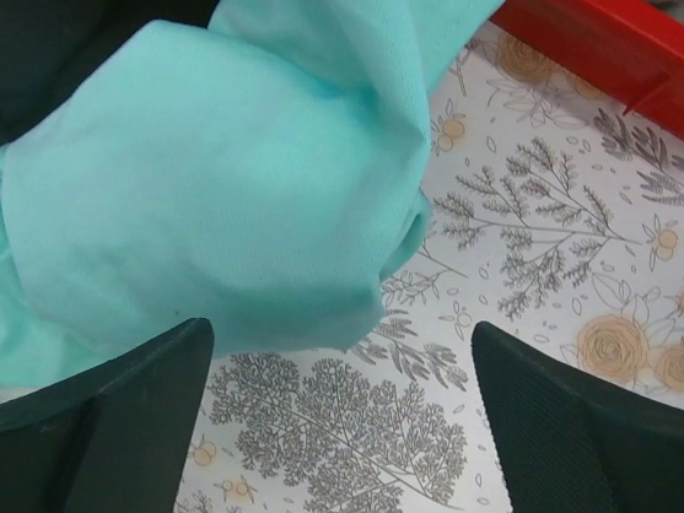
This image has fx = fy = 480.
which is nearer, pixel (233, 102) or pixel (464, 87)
pixel (233, 102)
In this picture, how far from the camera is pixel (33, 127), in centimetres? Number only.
26.8
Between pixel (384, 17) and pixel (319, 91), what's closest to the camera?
pixel (384, 17)
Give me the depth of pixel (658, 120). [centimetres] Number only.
27.6
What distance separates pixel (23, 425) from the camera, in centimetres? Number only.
6.8
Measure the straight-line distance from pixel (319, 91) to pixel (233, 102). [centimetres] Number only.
3.4
